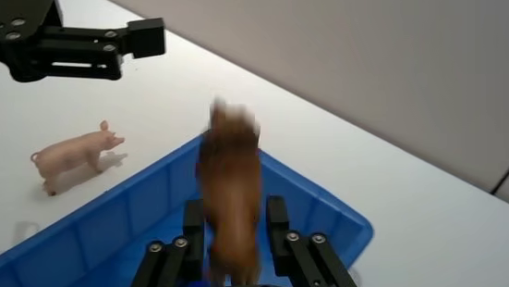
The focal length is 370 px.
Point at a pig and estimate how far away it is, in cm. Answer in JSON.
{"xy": [64, 155], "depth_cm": 36.2}
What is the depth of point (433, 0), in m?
0.40
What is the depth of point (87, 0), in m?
0.80
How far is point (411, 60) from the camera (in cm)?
43.9
